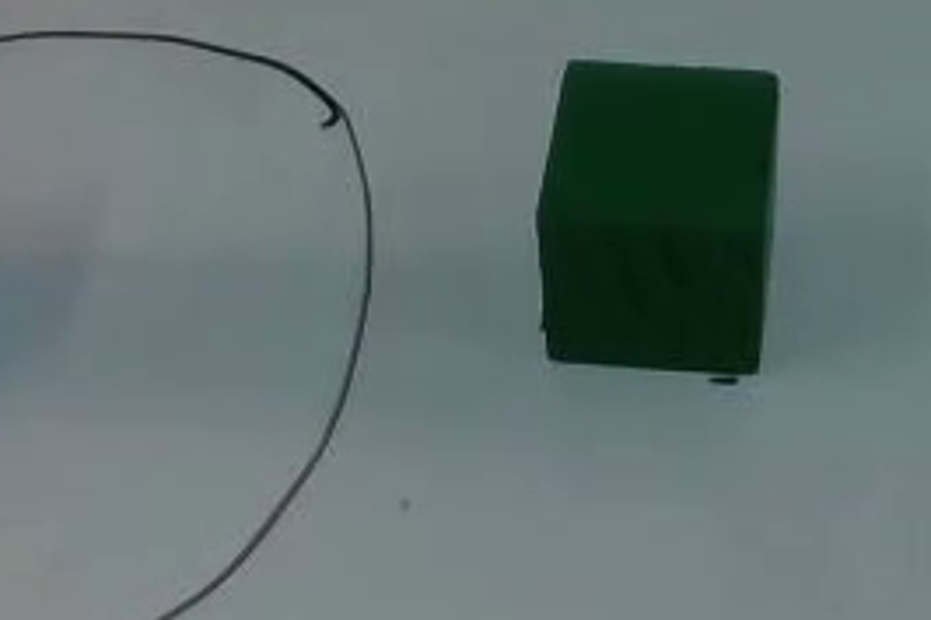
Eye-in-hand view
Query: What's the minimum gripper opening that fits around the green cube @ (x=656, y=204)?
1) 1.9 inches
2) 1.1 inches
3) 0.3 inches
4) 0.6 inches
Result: 1)
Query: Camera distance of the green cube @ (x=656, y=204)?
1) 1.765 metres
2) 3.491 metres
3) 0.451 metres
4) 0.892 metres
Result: 3)
